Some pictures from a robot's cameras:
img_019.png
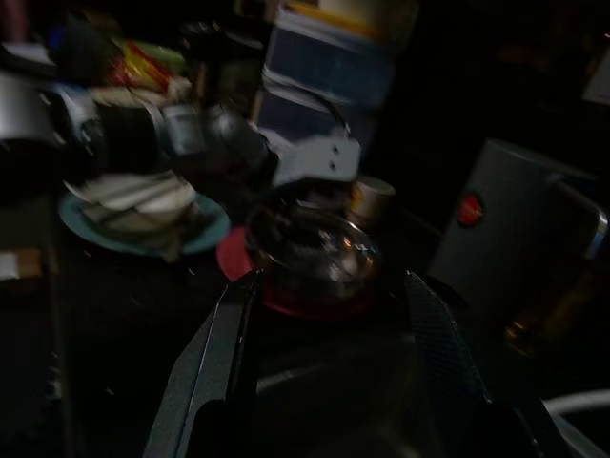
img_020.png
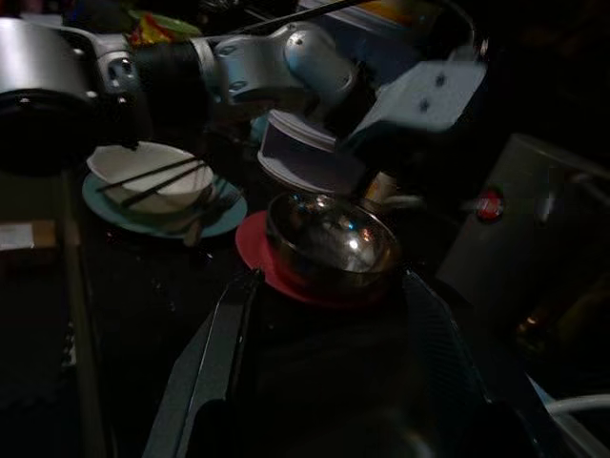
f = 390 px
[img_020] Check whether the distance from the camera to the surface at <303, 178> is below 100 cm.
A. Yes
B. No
A.
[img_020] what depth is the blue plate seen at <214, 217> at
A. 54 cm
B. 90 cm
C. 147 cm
A.
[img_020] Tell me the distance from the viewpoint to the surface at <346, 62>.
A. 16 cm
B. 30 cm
B.
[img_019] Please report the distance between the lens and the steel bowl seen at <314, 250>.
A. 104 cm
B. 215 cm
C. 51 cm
C.
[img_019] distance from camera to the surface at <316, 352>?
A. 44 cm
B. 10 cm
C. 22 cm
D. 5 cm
A.
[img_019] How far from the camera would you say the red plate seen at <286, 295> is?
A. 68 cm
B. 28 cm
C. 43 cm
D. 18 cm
C.
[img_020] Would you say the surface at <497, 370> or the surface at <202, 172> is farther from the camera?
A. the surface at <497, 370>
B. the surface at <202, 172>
B.
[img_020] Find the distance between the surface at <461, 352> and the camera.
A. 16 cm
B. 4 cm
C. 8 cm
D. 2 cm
C.
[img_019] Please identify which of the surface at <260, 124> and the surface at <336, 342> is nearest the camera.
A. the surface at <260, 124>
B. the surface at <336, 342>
B.
